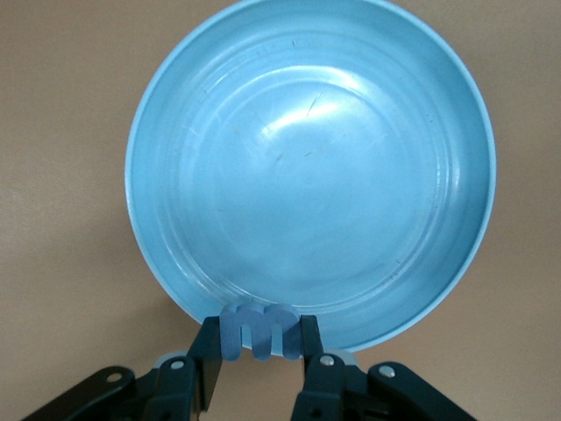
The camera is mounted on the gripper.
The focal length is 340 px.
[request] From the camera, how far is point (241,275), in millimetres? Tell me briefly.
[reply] Close to 206 millimetres.
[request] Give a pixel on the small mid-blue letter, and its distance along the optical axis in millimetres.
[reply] (256,331), 153 millimetres
